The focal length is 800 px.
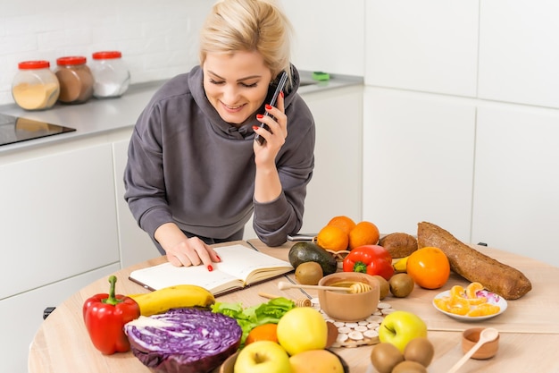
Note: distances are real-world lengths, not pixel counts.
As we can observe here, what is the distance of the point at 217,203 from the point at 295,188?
23cm

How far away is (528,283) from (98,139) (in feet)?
4.81

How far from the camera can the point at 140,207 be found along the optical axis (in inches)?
78.6

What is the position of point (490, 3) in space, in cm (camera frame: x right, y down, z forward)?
(73, -63, 278)

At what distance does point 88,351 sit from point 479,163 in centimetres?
189

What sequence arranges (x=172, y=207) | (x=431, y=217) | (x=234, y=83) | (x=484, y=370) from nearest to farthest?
(x=484, y=370) → (x=234, y=83) → (x=172, y=207) → (x=431, y=217)

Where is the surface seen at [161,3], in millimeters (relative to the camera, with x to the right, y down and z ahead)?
(-491, -760, 3332)

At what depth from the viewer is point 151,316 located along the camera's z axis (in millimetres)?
1400

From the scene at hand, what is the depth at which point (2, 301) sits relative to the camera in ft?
7.94

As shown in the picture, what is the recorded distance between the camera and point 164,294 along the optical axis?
147 cm

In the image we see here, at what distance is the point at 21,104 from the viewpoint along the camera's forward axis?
290 cm

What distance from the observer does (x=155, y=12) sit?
3.32 m

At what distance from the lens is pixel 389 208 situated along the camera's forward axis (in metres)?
3.30

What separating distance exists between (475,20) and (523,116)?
1.27 feet

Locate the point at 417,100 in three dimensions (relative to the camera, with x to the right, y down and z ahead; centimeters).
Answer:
(53, -33, 309)

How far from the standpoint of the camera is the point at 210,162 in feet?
6.97

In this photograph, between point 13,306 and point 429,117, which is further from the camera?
point 429,117

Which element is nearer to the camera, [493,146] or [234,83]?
[234,83]

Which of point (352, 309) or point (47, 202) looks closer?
point (352, 309)

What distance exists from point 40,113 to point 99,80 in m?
0.29

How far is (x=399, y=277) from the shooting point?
1.59 meters

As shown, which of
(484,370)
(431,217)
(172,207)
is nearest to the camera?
(484,370)

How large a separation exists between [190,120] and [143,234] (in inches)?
30.5
